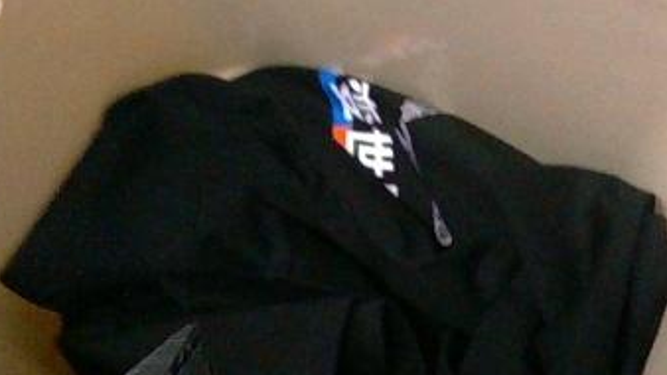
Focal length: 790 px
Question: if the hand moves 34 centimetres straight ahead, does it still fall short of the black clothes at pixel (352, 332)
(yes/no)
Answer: No

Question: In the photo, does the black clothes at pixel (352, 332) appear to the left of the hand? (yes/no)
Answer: Yes

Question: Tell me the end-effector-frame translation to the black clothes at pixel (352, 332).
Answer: Left by 5.6 centimetres / down by 19.9 centimetres / forward by 22.0 centimetres

